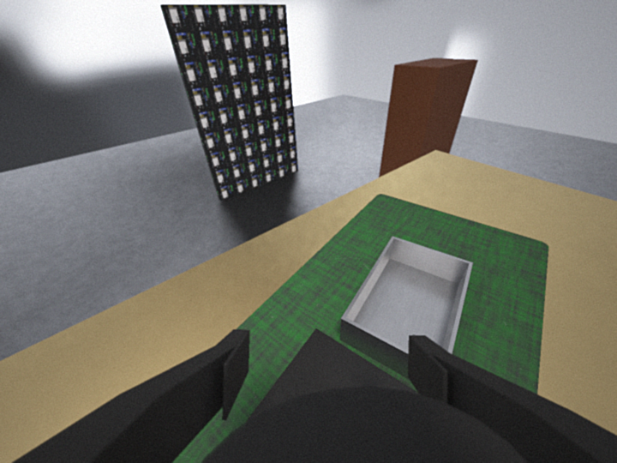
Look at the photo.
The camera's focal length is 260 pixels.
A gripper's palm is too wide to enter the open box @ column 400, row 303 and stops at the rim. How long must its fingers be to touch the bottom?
Approximately 3.9 centimetres.

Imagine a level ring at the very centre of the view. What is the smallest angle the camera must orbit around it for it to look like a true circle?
Approximately 52 deg.

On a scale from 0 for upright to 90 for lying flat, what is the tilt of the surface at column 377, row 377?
Approximately 90 deg.

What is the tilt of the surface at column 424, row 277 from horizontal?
Approximately 1 deg.

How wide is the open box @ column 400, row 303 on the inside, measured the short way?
Approximately 9.4 centimetres.

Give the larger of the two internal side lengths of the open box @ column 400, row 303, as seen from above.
Approximately 14.7 centimetres.

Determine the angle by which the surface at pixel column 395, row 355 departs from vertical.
Approximately 0 deg.

